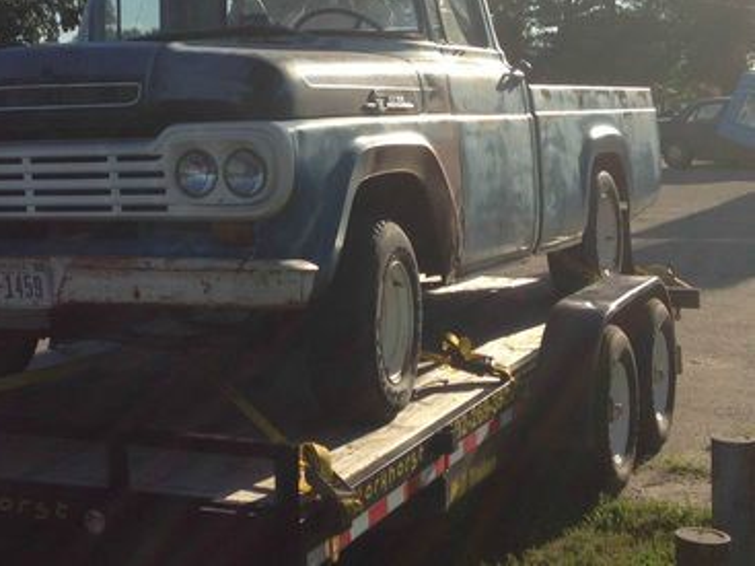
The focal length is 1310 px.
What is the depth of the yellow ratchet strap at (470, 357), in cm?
501.6
